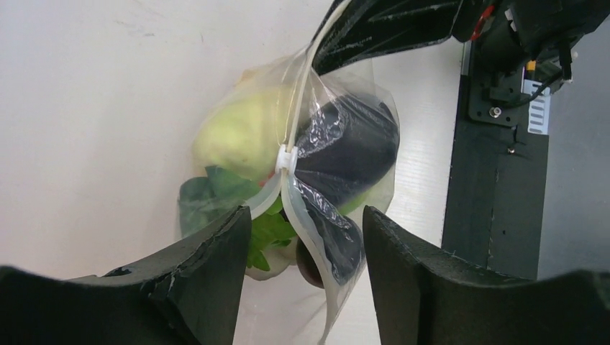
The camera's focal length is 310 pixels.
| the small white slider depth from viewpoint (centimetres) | 15.1 |
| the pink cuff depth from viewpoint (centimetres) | not in the image |
